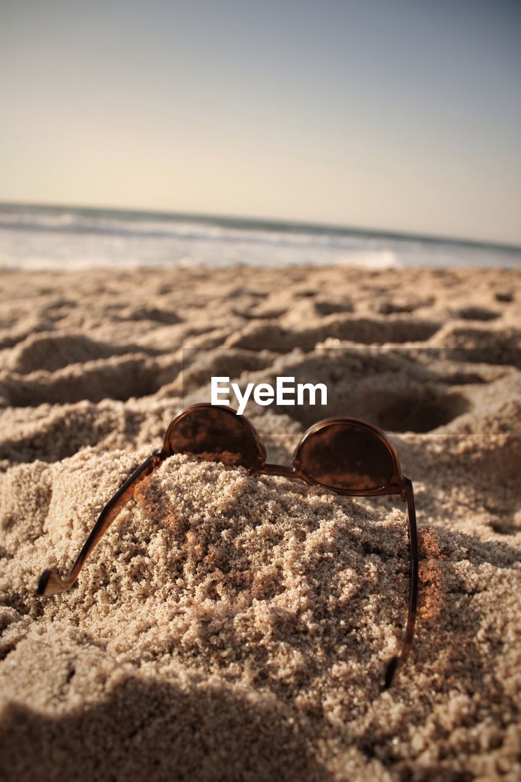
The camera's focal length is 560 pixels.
Query: How much distance lies between the spot at (x=321, y=605) and the sunglass lens at (x=347, y=457), point to point?
Result: Around 8.2 centimeters.
Query: I'd like the distance from the camera to the sunglass lens at (x=347, y=457).
Result: Estimated at 30.4 centimeters.
Query: the sunglasses temple arm at (x=412, y=588) or the sunglasses nearer to camera
Result: The sunglasses temple arm is in front.
Query: If I'm looking through this camera, how far away is the spot at (x=421, y=667)?
Result: 22.7 centimeters from the camera.
Query: How far is the sunglasses temple arm at (x=412, y=588) from the sunglasses at (x=315, y=463)?
Result: About 8.7 centimeters apart.
Query: the depth at the spot at (x=68, y=614)?
Result: 27.6 centimeters from the camera.
Query: Distance of the spot at (x=309, y=658) from the lens?
Result: Roughly 23.6 centimeters from the viewpoint.
Query: Distance of the spot at (x=321, y=605) from the lens?
Result: I'd say 25.2 centimeters.
